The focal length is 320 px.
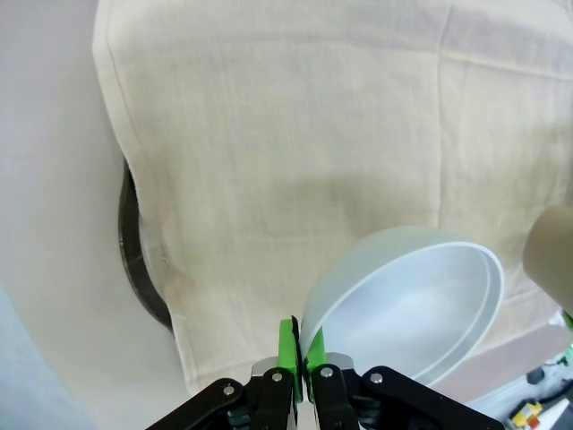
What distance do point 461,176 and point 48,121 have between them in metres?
0.28

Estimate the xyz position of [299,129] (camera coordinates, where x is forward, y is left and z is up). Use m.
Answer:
(0.185, -0.010, 0.054)

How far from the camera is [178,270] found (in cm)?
20.4

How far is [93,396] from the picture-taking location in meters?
0.23

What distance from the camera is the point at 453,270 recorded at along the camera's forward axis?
0.498 ft

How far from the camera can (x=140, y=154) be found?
0.17 meters

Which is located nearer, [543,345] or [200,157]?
[200,157]

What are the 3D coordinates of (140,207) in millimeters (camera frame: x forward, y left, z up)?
(184, 85, 9)

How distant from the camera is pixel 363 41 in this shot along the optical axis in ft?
0.56

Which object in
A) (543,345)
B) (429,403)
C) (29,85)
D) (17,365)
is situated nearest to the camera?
(429,403)

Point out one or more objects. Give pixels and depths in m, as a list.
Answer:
- mat (269, 134): 0.183 m
- tilted bowl (412, 305): 0.166 m

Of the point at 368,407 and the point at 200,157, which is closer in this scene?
the point at 368,407

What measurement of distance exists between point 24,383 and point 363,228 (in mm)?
341

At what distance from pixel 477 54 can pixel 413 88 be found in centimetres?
6.8

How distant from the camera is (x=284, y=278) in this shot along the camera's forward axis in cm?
22.0

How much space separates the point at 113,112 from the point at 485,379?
1.751 feet

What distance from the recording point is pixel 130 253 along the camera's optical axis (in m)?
0.19

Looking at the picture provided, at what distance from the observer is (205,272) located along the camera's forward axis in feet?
0.68
